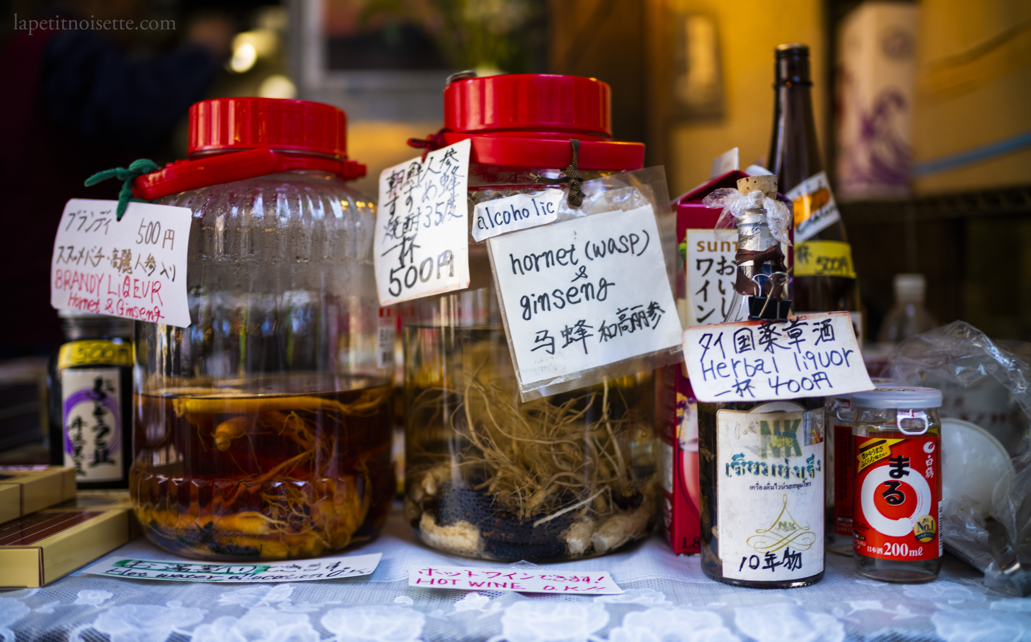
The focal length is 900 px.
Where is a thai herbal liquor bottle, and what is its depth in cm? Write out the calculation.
Pixel: (760, 454)
Edges: (757, 176), (766, 587)
Apparent size = √((766 − 757)² + (587 − 176)²) = 411 px
True size ≈ 23.1 cm
Distance = focal length × true size / apparent size = 900 × 23.1 / 411 = 50.6 cm
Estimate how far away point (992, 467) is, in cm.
56.5
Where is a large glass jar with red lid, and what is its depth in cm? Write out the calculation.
Pixel: (472, 375)
Edges: (518, 78), (522, 556)
Apparent size = √((522 − 518)² + (556 − 78)²) = 478 px
True size ≈ 30.2 cm
Distance = focal length × true size / apparent size = 900 × 30.2 / 478 = 56.9 cm
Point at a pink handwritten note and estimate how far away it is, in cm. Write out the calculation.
Pixel: (514, 580)
Edges: (408, 574), (621, 588)
Apparent size = √((621 − 408)² + (588 − 574)²) = 213 px
True size ≈ 12.4 cm
Distance = focal length × true size / apparent size = 900 × 12.4 / 213 = 52.4 cm
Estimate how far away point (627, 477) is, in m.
0.575
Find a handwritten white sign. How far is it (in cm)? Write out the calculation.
Pixel: (238, 569)
Edges: (86, 571), (374, 569)
Apparent size = √((374 − 86)² + (571 − 569)²) = 288 px
True size ≈ 17.4 cm
Distance = focal length × true size / apparent size = 900 × 17.4 / 288 = 54.4 cm
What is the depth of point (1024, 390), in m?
0.560
